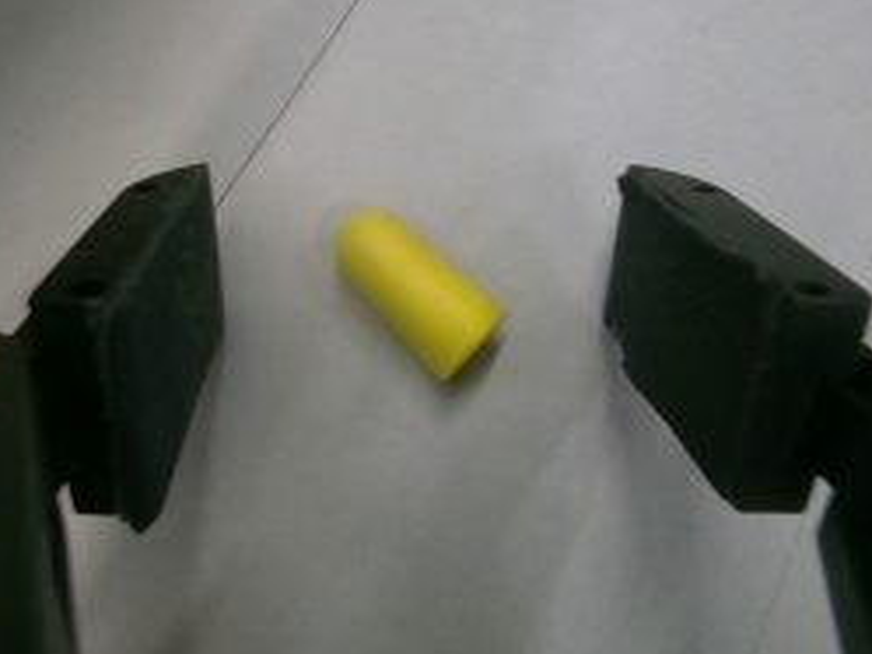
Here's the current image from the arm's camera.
Looking at this photo, what's the depth of the yellow earplug? Say it as you would aloud. Answer: Ten centimetres
How far should the jaws open to grab the yellow earplug? Say it as you would aloud. Answer: One centimetre
